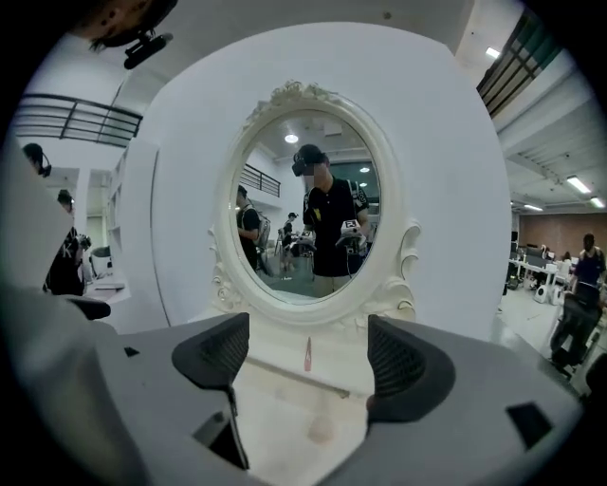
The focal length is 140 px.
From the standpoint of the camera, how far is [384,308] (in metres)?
0.31

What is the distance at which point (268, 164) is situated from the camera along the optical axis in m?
0.44

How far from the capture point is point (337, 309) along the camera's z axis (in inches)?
13.54

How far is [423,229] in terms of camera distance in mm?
286

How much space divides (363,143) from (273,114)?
301 mm

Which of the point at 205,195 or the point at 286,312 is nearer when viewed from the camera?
the point at 286,312

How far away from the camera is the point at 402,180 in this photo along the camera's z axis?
274 millimetres

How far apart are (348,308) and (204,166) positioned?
0.76 m

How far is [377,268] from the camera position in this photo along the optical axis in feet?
1.02

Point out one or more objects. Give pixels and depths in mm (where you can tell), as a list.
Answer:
- small beige sponge [321,432]
- thin pink stick [308,355]: 310 mm

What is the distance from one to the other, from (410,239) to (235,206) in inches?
21.24

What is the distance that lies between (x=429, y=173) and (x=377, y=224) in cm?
19.2

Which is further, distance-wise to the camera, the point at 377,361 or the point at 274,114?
the point at 274,114

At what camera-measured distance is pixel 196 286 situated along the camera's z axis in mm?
594

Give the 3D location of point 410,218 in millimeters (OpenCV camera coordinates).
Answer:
(225, -58, 278)

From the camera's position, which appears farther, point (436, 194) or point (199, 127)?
point (199, 127)

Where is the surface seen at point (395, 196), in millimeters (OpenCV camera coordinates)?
(194, -108, 281)

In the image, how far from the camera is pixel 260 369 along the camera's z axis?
0.34m
